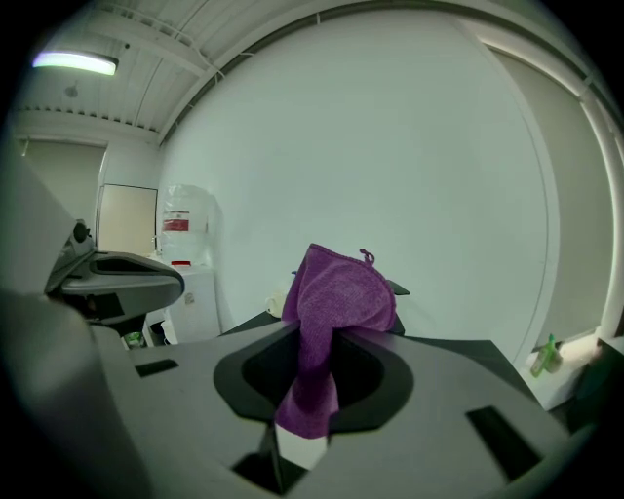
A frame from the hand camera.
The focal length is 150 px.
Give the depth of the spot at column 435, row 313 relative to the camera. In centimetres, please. 35.5 centimetres
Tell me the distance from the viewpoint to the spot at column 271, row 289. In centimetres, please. 60.8 centimetres
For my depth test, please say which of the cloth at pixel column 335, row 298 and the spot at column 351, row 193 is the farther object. the spot at column 351, row 193
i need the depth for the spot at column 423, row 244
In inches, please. 14.5 inches
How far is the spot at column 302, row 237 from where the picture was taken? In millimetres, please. 529 millimetres
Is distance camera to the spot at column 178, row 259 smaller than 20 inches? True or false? false
